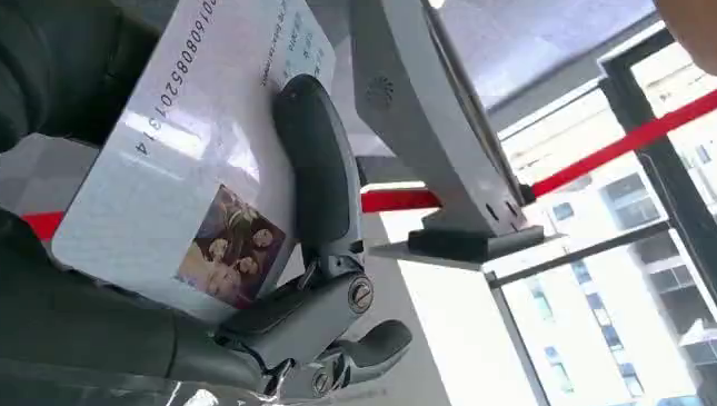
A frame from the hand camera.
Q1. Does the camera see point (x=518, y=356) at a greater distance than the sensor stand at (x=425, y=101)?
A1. Yep.

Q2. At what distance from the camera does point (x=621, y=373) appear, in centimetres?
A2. 345.0 cm.

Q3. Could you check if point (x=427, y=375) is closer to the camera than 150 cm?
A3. Nope.

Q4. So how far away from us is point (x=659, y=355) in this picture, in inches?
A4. 129.8 in.

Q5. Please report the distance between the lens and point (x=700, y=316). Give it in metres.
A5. 3.130 m.

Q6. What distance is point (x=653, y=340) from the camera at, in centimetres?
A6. 331.9 cm.

